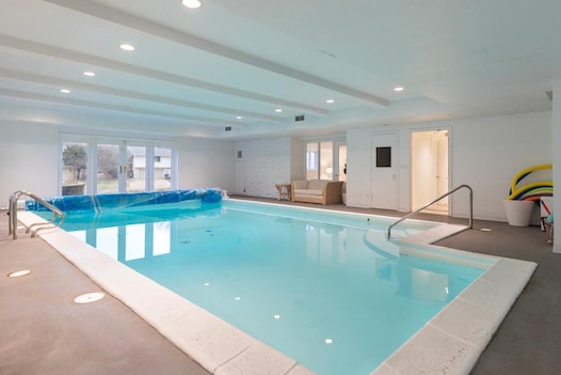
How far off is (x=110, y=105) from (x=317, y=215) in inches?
220

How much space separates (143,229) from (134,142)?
18.7ft

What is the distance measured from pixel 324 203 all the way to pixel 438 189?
3.47 m

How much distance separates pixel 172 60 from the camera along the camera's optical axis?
4679 mm

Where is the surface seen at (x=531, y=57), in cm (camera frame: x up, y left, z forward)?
(137, -265, 348)

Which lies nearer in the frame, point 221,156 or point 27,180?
point 27,180

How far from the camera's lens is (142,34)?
3690 millimetres

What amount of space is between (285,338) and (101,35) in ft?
12.4

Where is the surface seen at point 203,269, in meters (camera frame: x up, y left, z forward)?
(-0.96, 0.90, 3.87)

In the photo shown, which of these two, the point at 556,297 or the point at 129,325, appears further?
the point at 556,297

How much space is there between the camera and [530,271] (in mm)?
3242

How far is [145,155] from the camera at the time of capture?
11.6 meters

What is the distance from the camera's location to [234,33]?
377 cm

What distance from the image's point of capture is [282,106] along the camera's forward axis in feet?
25.1

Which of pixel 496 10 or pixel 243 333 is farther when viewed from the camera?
pixel 496 10

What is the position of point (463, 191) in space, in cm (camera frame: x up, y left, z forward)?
(-10, -410, 740)

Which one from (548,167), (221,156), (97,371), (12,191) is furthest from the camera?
(221,156)

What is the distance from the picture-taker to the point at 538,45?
318cm

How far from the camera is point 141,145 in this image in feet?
37.3

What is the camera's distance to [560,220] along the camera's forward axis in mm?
4134

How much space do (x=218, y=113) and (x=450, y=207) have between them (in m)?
6.23

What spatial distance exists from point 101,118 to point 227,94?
5038 mm

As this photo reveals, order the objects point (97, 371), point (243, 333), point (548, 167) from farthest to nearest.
point (548, 167), point (243, 333), point (97, 371)
